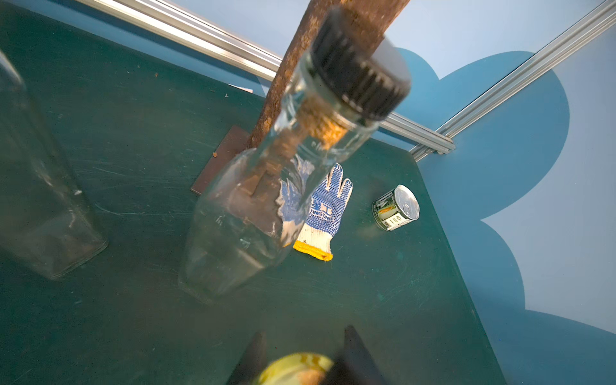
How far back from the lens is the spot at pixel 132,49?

Its depth is about 0.318 meters.

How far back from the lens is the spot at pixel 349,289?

Its depth is about 0.353 meters.

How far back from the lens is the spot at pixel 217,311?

Its depth is about 0.247 meters.

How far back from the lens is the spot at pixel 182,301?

Its depth is about 0.234 meters.

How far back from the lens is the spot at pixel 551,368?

Its depth is about 0.438 meters.

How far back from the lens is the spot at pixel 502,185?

Its depth is about 0.521 meters.

